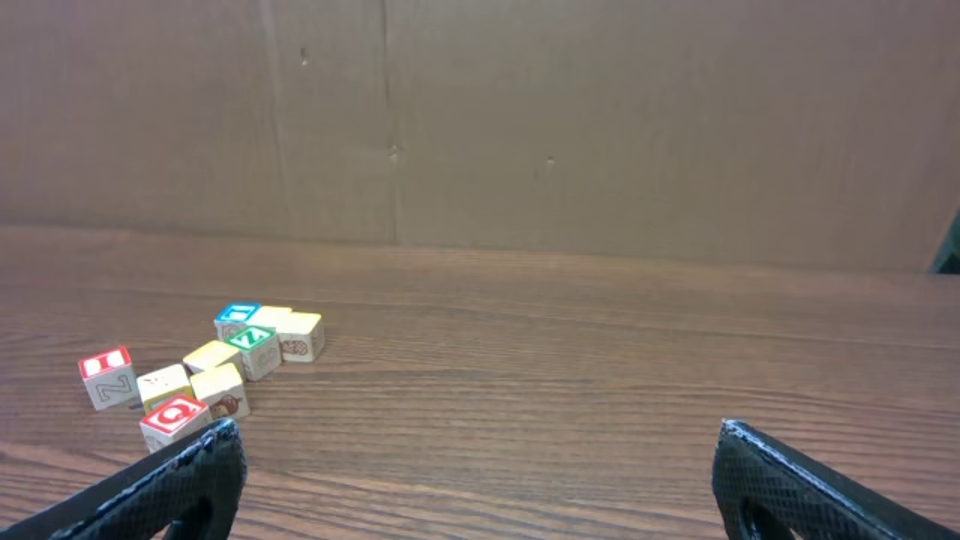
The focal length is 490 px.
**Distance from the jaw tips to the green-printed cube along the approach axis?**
10.1 inches

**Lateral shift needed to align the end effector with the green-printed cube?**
Left 7.0 inches

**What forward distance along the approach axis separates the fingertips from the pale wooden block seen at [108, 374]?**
8.6 inches

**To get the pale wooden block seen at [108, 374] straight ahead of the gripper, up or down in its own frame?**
Down

